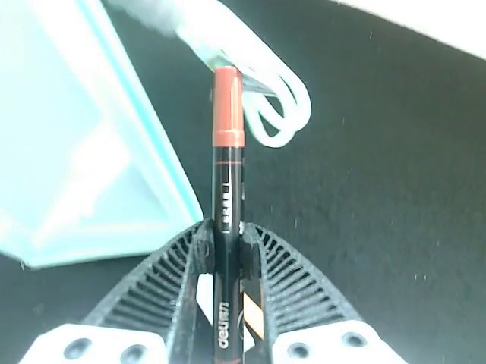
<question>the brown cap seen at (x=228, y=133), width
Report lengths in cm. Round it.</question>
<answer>Approx. 1 centimeter.</answer>
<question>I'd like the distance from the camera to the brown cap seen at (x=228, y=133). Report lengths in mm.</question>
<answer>Approx. 135 millimeters.</answer>
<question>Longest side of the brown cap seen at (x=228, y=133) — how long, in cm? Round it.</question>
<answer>Approx. 3 centimeters.</answer>
